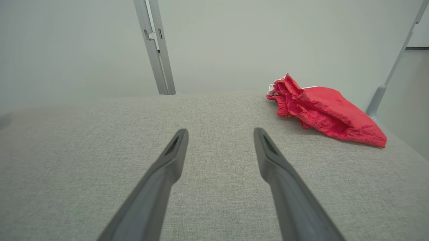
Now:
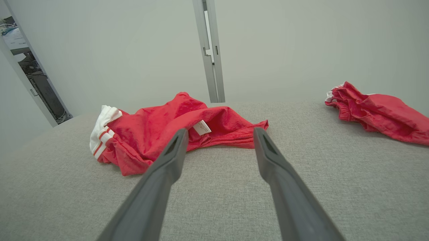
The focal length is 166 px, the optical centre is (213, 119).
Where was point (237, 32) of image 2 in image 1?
[182, 15]
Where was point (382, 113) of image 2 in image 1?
[318, 109]
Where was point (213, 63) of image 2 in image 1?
[158, 50]
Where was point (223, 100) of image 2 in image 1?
[173, 92]
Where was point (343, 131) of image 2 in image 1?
[280, 129]
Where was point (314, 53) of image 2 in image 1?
[264, 42]
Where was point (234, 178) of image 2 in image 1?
hidden
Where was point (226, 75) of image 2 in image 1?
[174, 64]
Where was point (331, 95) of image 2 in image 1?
[273, 88]
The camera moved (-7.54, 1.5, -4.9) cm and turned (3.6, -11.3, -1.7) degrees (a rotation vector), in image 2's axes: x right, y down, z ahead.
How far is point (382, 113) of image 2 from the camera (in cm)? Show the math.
Same point in image 1: (318, 109)
Lens distortion: too large to triangulate
Depth ≈ 26.9 cm
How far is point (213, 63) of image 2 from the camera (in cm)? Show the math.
Same point in image 1: (158, 50)
Lens distortion: small
With the camera's turn undone = (158, 50) rotated by (-3.6, 11.3, 1.7) degrees = (195, 64)
Parallax in x = 195 - 213 = -18 px
Pixels from centre = 195 - 213 = -18 px
Depth = (focal length * move right - pixels from centre * move ahead) / parallax = (166 * (-7.54) - (-18) * (-4.9)) / (-18) = (-1251.64 - 88.2) / (-18) = -1339.84 / (-18) = 74.4 cm
